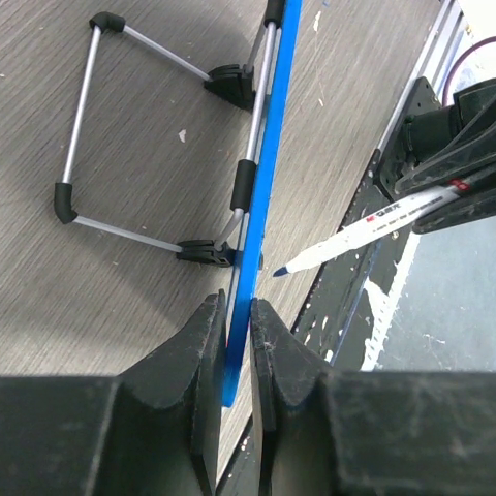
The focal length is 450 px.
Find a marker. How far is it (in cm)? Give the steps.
Position in the image: (396, 216)
Endpoints: (275, 276), (464, 182)
Size in the image = √((464 - 275)² + (276 - 182)²) = 211 px
Physical size ≈ 8.5 cm
Depth = focal length × physical size / size in the image = 450 × 8.5 / 211 = 18.1 cm
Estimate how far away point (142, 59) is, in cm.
33.8
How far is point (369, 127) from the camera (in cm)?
52.5
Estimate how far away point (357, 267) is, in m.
0.490
